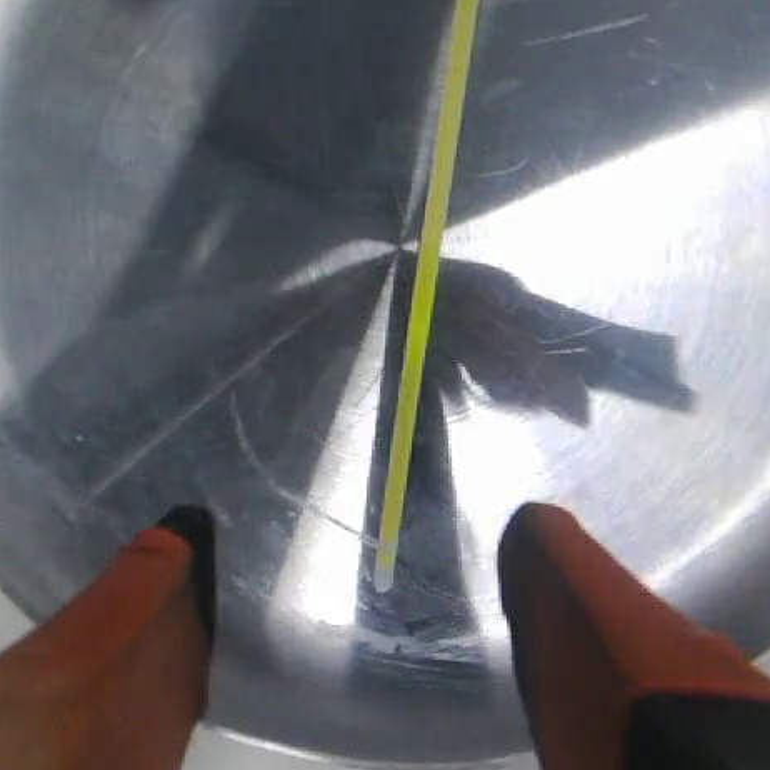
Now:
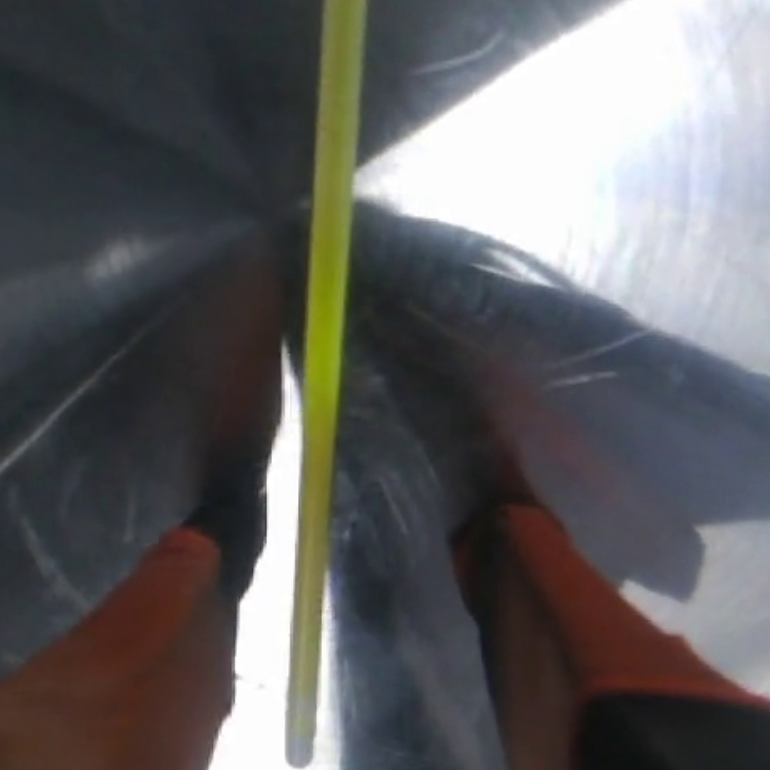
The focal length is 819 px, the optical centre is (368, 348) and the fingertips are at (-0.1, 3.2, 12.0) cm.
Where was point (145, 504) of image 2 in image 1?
[308, 410]
